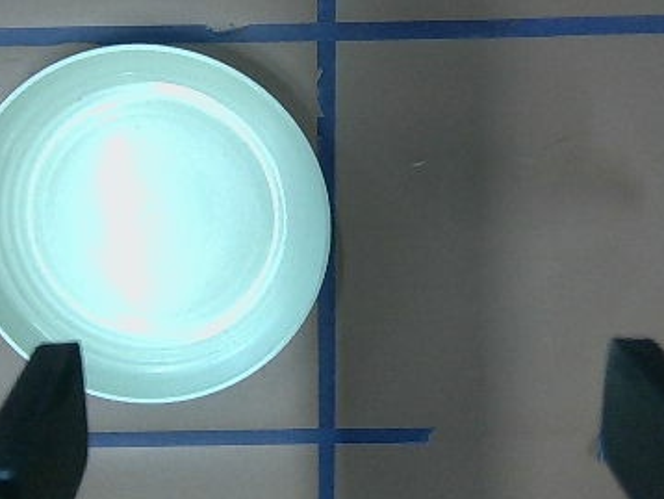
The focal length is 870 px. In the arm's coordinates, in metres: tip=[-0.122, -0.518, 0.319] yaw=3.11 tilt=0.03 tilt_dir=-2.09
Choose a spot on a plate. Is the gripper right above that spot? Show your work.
Plate: pixel (143, 219)
Where the gripper would land: (305, 123)
Error right in the picture: about -0.090 m
Error up in the picture: about -0.052 m
Picture right, in the arm's axes = (cos(yaw), sin(yaw)) = (cos(3.11), sin(3.11)) = (-1.000, 0.032)
Picture up, in the arm's axes = (-sin(yaw), cos(yaw)) = (-0.032, -1.000)
Move = error right * picture right + error up * picture up = -0.090 * (-1.000, 0.032) + (-0.052) * (-0.032, -1.000) = (0.092, 0.049) m
Target = tip + move = (-0.122, -0.518) + (0.092, 0.049) = (-0.030, -0.469) m
Distance to move = sqrt(0.092^2 + 0.049^2) = 0.104 m
Lined up (within 0.02 m)? 0.104 >= 0.02, so no
